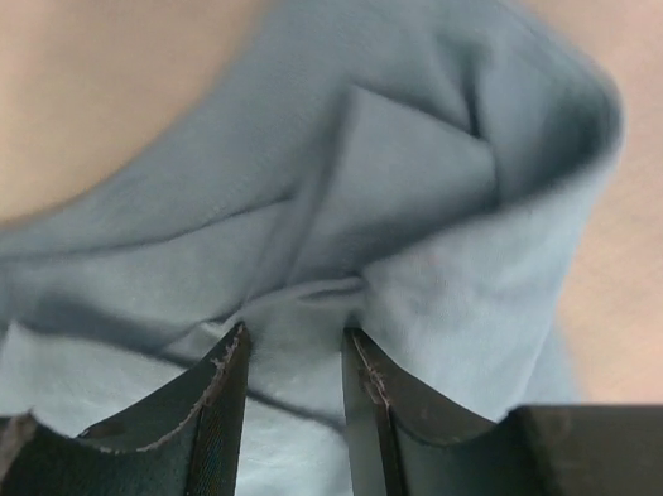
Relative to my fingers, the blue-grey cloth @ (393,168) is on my right.
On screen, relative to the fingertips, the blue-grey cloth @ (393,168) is higher.
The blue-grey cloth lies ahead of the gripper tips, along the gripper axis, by 3 cm.
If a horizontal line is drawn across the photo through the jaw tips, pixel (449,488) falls below it.
